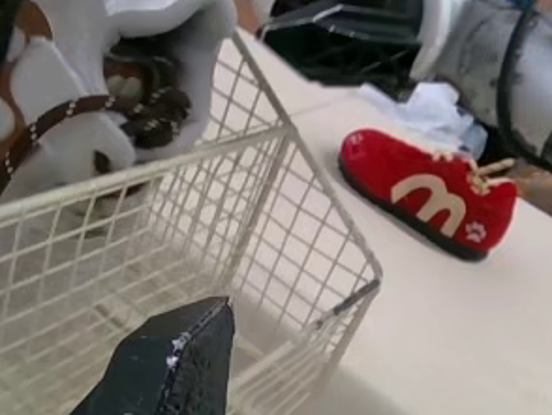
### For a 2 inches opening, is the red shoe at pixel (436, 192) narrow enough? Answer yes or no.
No.

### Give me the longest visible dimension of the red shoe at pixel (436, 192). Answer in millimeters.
Roughly 157 millimeters.

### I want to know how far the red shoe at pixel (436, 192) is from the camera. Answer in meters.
Roughly 0.60 meters.

